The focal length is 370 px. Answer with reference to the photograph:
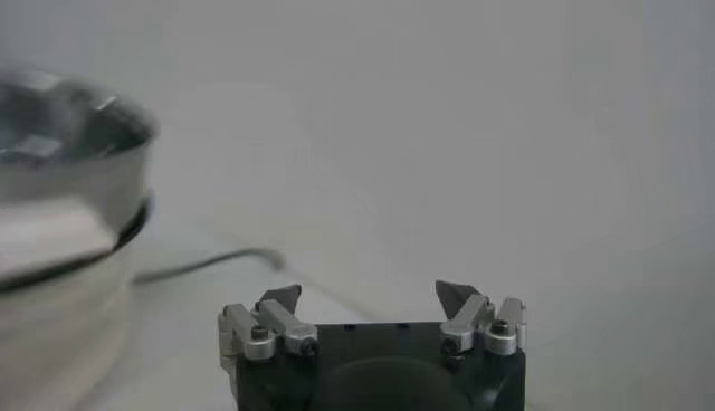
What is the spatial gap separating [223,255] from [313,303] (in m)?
0.16

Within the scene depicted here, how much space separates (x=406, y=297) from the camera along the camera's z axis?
0.52 meters

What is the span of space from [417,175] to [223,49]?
34.9 centimetres

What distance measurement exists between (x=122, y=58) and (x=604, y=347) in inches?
34.09

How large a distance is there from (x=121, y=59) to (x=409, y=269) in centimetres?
61.9

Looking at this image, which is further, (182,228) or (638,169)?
(182,228)

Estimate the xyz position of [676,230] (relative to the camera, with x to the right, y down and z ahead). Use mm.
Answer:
(345, 20, 397)

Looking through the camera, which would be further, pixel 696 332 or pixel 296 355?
pixel 696 332

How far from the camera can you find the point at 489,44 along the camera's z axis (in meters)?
0.42

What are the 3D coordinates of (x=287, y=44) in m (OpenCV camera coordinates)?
(-0.100, -0.232, 0.508)

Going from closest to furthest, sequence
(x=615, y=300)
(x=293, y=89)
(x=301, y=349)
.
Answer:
(x=301, y=349), (x=615, y=300), (x=293, y=89)

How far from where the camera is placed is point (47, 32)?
0.71 m

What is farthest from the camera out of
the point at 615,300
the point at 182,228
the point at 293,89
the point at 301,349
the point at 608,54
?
the point at 182,228

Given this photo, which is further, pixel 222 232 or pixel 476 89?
pixel 222 232

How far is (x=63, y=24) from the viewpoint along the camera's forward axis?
68.2cm

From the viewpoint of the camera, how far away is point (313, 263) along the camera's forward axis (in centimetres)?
56.5

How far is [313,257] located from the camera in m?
0.56

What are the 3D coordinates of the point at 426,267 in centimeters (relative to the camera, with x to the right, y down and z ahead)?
(9.0, 7.6, 50.3)

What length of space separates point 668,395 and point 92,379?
0.61 m

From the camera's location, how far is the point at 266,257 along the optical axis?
1.953 ft

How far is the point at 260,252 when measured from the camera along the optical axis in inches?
23.59

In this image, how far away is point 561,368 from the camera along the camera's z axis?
0.47 metres

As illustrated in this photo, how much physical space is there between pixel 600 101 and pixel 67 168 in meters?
0.48
